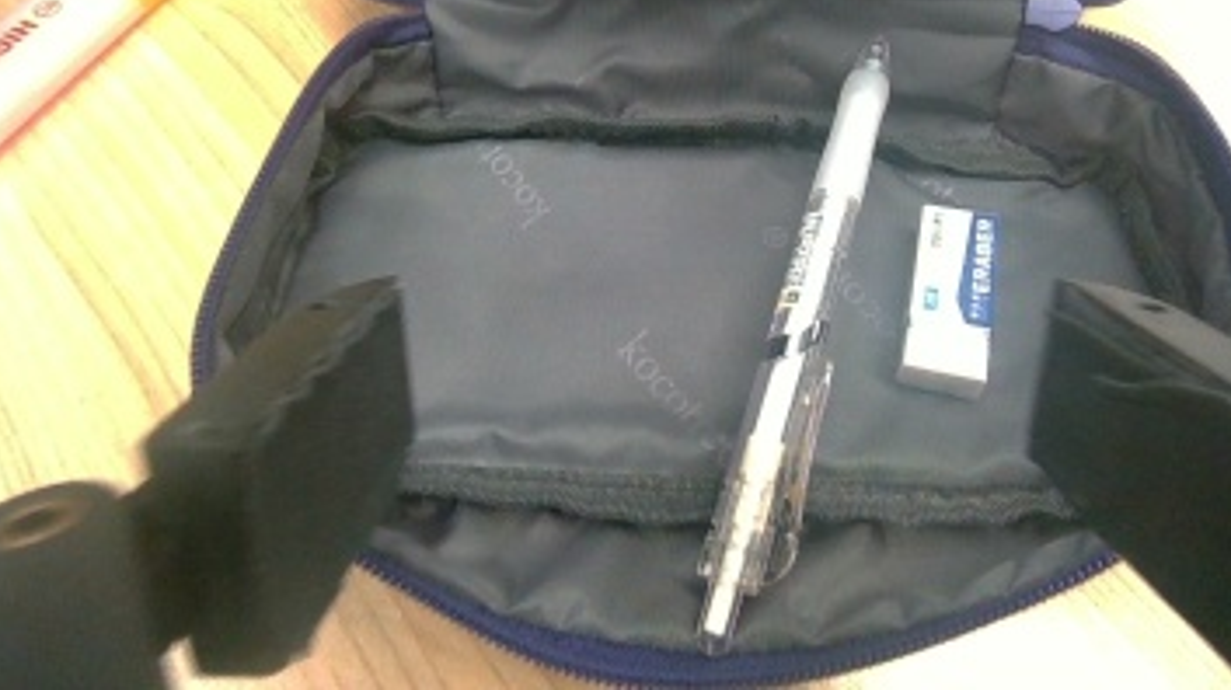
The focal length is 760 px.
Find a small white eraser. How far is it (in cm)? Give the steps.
Location: (950, 308)
Endpoints: (912, 295), (992, 308)
Apparent size = √((992 − 912)² + (308 − 295)²) = 81 px
Physical size ≈ 1.7 cm
Distance = focal length × physical size / apparent size = 760 × 1.7 / 81 = 16.0 cm
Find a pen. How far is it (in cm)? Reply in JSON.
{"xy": [751, 548], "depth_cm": 13.8}
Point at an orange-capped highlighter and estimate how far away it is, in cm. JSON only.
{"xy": [15, 67], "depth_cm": 20.4}
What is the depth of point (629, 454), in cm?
15.9
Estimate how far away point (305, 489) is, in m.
0.07
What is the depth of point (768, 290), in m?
0.18
